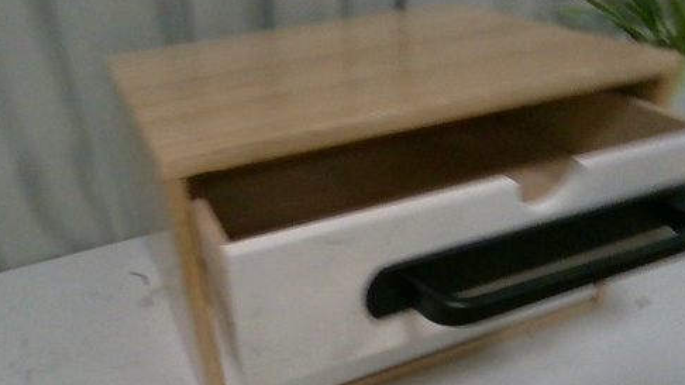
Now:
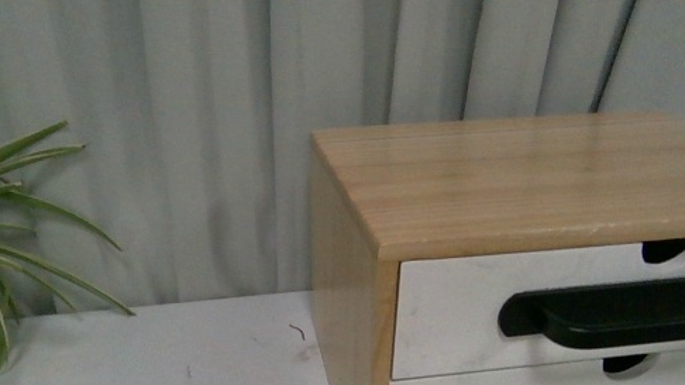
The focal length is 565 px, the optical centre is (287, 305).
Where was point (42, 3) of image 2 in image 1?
out of view
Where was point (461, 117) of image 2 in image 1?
[269, 27]
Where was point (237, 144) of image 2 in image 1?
[30, 83]
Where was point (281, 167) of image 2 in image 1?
[86, 103]
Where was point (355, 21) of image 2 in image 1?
out of view
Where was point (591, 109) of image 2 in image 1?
[395, 5]
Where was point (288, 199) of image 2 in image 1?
[102, 139]
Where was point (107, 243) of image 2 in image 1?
out of view
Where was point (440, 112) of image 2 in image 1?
[246, 25]
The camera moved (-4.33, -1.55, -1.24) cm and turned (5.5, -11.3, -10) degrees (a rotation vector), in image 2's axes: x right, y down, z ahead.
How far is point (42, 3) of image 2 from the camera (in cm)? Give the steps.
In image 1: out of view, so can't triangulate
Depth by eye ≈ 47.2 cm
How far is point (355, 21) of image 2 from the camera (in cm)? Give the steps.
In image 1: out of view, so can't triangulate
Depth by eye ≈ 50.6 cm
